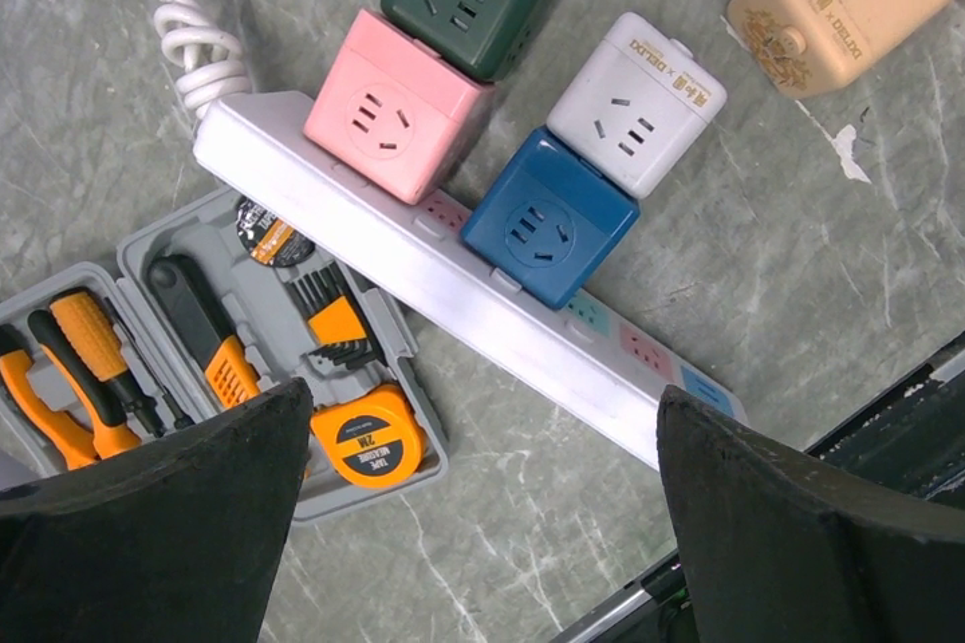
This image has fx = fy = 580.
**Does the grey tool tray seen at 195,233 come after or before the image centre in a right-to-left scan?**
after

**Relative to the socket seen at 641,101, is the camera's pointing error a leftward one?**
yes

